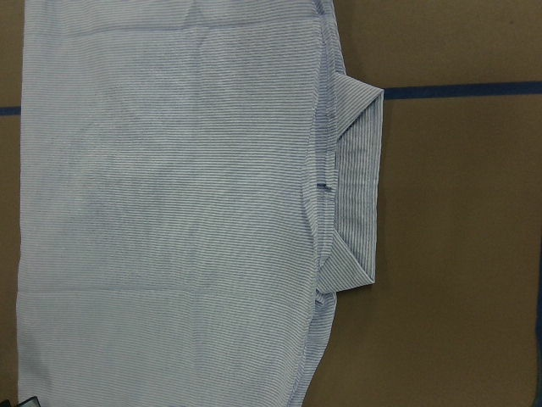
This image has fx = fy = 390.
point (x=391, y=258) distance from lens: 33.8 cm
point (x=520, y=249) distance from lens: 31.0 cm
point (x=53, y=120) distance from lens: 43.4 cm
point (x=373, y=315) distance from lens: 34.3 cm
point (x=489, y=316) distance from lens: 31.8 cm
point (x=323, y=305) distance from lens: 35.2 cm
